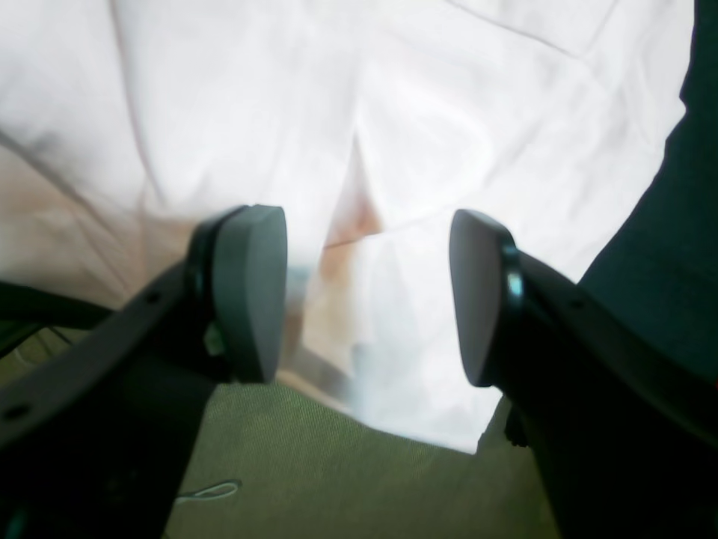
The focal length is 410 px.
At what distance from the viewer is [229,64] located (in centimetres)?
14.1

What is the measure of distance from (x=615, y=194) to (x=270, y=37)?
15.9cm

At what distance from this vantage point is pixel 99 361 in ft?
0.21

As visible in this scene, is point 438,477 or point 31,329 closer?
point 31,329

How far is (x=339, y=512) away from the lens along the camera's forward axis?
3.686 feet

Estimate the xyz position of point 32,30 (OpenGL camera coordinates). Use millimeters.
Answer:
(-103, 76, -129)

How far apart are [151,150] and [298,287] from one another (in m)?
0.07

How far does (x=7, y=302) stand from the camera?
0.500 ft

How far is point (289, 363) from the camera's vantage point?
0.573 feet

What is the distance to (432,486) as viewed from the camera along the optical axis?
3.830 ft

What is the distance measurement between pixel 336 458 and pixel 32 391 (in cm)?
112.5

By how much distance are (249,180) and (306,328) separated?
6.3 centimetres

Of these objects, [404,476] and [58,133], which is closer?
[58,133]

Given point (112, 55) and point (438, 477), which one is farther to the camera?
point (438, 477)

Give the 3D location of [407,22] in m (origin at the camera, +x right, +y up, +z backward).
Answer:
(0.017, 0.089, -0.147)

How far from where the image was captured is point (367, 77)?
14.9cm

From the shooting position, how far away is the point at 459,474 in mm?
1177

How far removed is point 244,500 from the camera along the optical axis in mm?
1064

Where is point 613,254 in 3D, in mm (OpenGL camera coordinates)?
(125, 7, -200)

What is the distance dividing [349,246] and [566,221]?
99 mm

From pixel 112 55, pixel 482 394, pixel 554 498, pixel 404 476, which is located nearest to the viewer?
pixel 554 498

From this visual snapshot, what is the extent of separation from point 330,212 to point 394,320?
54mm

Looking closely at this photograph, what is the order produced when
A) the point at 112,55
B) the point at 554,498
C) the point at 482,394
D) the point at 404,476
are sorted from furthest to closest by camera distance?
the point at 404,476
the point at 482,394
the point at 112,55
the point at 554,498
